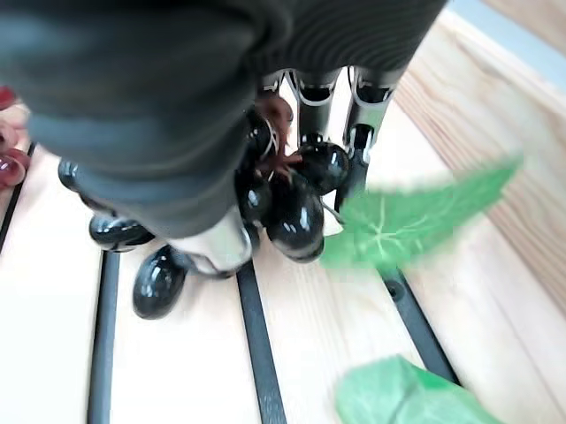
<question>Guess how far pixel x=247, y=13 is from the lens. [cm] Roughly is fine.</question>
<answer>5</answer>
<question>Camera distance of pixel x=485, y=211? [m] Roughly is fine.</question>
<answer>0.18</answer>
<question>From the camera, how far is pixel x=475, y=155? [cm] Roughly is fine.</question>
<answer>18</answer>
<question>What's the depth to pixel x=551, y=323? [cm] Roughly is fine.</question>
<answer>14</answer>
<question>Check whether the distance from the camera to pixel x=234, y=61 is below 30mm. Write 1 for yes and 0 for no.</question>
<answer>0</answer>
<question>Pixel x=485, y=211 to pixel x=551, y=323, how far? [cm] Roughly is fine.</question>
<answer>7</answer>
